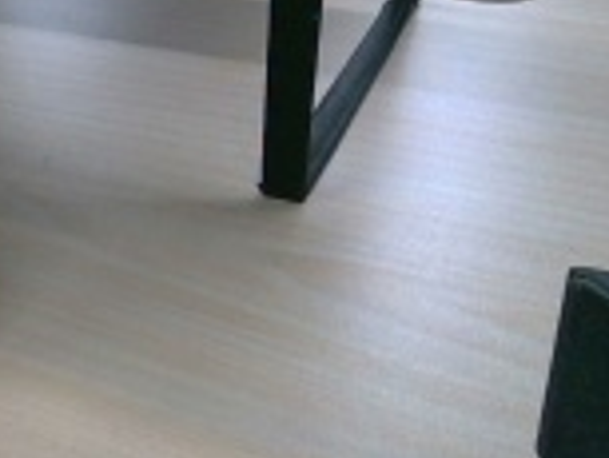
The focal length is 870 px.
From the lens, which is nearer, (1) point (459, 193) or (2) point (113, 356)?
(2) point (113, 356)

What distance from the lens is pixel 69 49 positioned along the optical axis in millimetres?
422

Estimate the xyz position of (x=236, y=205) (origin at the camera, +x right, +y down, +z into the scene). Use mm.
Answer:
(-25, -8, 312)

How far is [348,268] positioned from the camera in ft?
0.939

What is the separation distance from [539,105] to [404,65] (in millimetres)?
64

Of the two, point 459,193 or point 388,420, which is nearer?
point 388,420

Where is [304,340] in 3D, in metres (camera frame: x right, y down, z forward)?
(-0.001, 0.032, 0.253)

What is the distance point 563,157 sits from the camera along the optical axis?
1.199 feet

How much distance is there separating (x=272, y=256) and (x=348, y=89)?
120 millimetres

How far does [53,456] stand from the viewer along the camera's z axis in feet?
0.666

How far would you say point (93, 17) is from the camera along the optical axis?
46.5cm

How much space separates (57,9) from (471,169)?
251 millimetres

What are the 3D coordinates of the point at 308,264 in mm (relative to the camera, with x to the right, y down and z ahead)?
(0, 12, 285)

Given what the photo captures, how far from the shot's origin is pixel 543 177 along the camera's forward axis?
0.350m

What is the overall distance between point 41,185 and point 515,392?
0.173 meters

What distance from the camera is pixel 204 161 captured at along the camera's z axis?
33.7 centimetres

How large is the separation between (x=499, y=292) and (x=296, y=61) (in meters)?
0.095

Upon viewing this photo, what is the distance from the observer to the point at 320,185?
331 mm

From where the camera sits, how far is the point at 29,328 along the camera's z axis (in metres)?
0.241

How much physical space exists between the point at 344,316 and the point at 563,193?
0.116 meters
